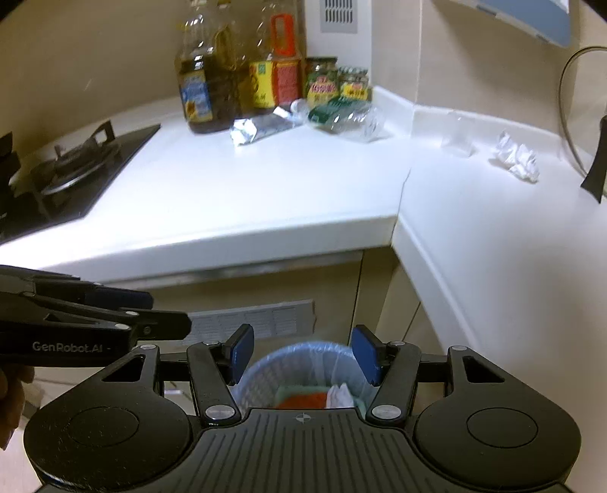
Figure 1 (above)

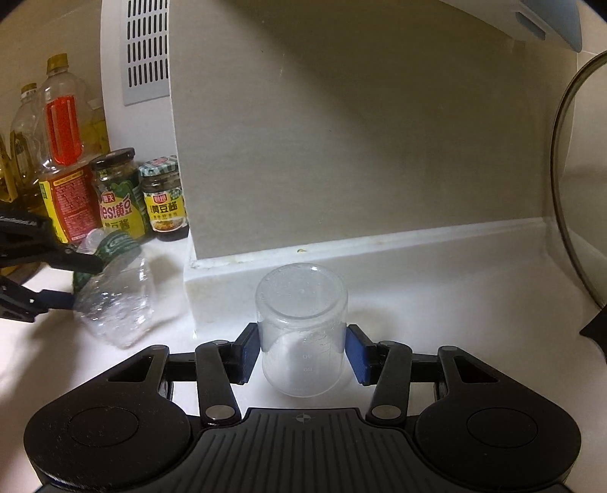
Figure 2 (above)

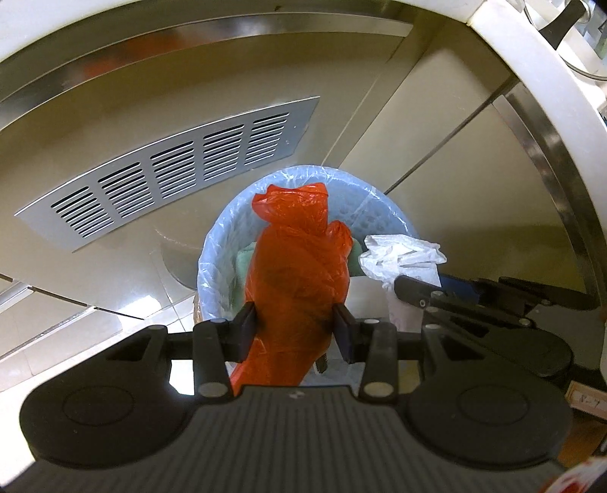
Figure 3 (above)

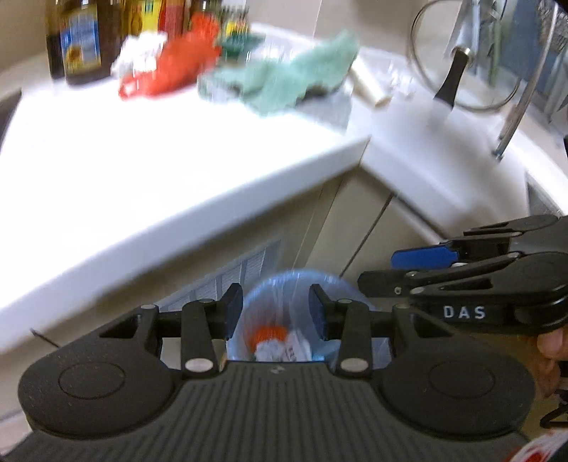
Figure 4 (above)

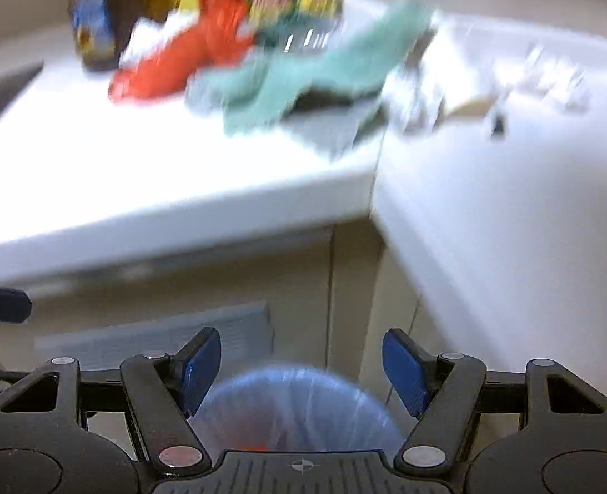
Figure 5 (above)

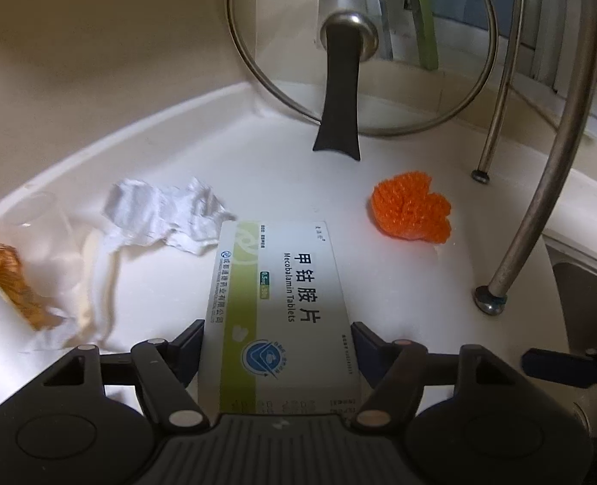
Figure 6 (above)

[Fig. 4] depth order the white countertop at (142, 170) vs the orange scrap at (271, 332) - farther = orange scrap
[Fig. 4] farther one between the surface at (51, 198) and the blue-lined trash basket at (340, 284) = blue-lined trash basket at (340, 284)
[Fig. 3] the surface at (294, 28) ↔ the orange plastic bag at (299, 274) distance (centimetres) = 13.2
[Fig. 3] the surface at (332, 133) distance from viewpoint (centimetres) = 31.1
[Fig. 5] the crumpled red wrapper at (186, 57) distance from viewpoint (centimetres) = 36.2
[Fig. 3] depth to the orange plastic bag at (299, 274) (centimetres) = 14.0
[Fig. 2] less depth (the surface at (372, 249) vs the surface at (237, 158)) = surface at (237, 158)
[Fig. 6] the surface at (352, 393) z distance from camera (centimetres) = 11.5
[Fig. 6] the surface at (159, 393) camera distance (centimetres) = 6.7
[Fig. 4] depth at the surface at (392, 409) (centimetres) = 4.3
